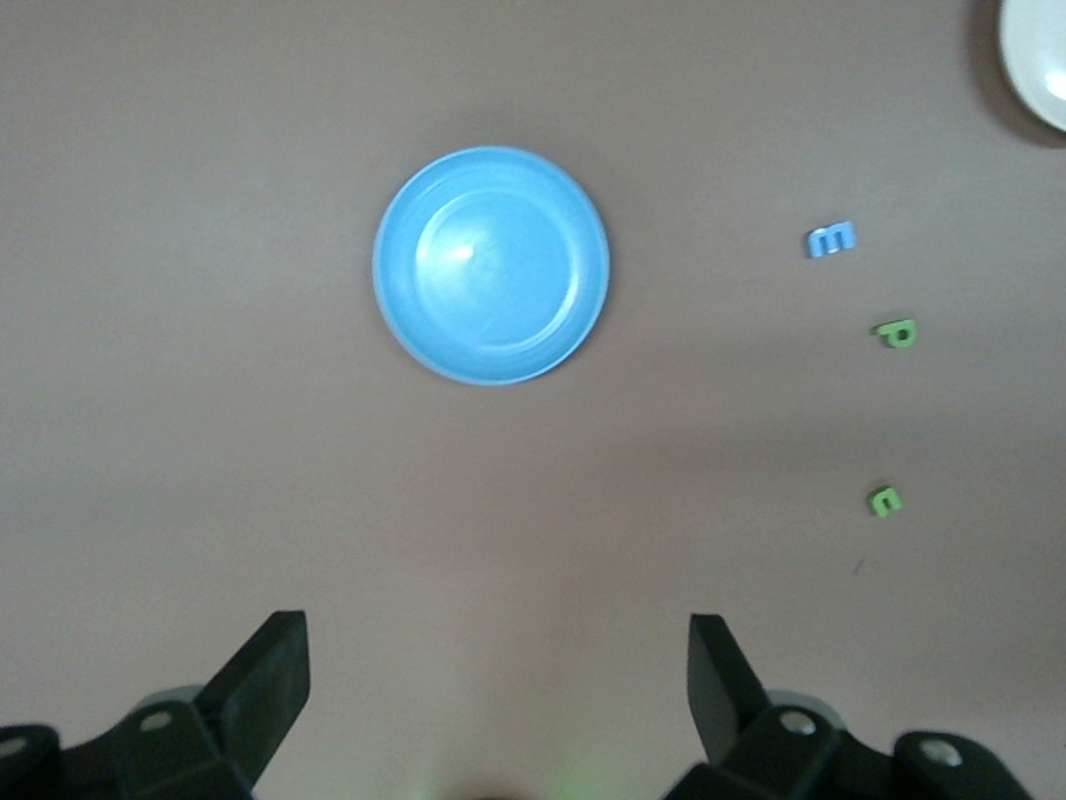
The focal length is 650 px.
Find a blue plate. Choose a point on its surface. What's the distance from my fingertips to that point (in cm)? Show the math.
Where the fingertips would meet: at (497, 651), depth: about 16.4 cm
Blue plate: at (490, 249), depth: about 57.0 cm
Ahead = object depth - fingertip depth = 57.0 - 16.4 = 40.6 cm
Right of the fingertips: about -3.2 cm
Down from the fingertips: about -20.2 cm
Straight-line distance = sqrt(ahead^2 + right^2 + down^2) = sqrt(40.6^2 + (-3.2)^2 + (-20.2)^2) = 45.5 cm
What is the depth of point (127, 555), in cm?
62.9
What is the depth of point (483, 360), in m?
0.580
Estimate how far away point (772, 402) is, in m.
0.599
